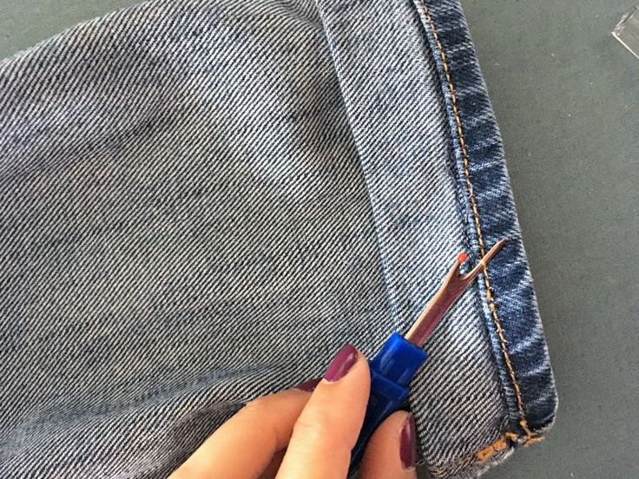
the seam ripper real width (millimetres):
11
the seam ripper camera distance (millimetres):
237
